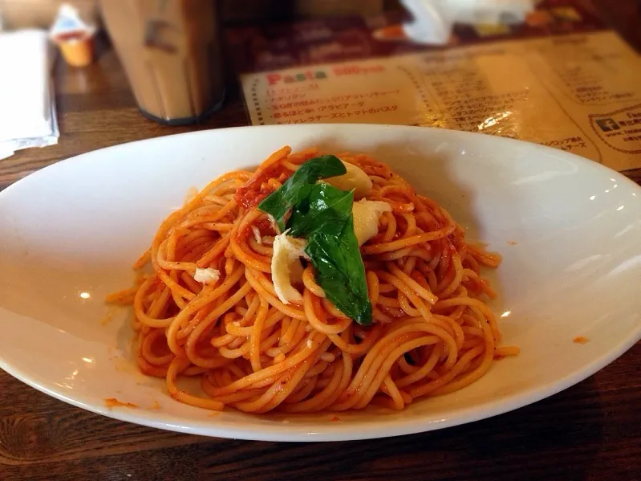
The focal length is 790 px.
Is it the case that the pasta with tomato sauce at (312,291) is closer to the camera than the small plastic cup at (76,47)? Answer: Yep
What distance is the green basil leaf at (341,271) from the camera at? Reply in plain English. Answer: Depth: 0.295 m.
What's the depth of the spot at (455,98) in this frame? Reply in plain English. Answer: Roughly 0.477 m from the viewpoint.
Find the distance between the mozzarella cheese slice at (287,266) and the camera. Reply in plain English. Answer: Estimated at 0.307 m.
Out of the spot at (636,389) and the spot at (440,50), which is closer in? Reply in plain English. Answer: the spot at (636,389)
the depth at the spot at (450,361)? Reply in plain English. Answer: Around 0.318 m.
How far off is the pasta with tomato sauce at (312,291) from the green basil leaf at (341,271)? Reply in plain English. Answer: It's about 0.016 m.
